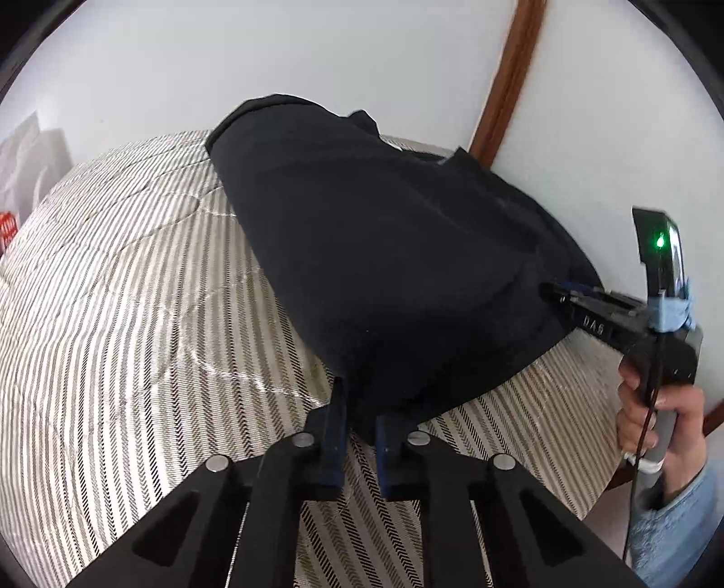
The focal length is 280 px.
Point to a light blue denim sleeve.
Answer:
(674, 519)

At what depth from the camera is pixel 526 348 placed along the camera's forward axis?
0.162 metres

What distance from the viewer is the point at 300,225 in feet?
0.460

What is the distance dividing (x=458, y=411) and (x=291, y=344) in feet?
0.303

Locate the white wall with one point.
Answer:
[272,54]

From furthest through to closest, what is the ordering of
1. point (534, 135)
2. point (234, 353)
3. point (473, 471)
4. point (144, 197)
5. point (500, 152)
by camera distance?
point (500, 152), point (534, 135), point (144, 197), point (234, 353), point (473, 471)

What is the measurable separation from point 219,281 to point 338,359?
9.2cm

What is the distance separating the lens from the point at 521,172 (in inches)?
21.02

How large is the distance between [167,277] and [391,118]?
1.850 feet

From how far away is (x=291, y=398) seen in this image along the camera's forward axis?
0.118 meters

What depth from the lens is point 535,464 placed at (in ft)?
0.370

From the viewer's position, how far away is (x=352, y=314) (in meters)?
0.124

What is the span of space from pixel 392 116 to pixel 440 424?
605mm

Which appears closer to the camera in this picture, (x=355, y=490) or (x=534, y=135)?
(x=355, y=490)

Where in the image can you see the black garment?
[384, 253]

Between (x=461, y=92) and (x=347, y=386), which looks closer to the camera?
(x=347, y=386)

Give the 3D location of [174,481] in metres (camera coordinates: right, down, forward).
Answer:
(-0.074, 0.069, 0.079)

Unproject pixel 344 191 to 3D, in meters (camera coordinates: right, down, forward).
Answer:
(-0.008, -0.072, 0.155)

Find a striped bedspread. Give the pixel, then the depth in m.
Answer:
(135, 317), 0.123 m

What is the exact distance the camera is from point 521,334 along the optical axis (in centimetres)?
16.4

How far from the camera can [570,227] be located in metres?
0.468
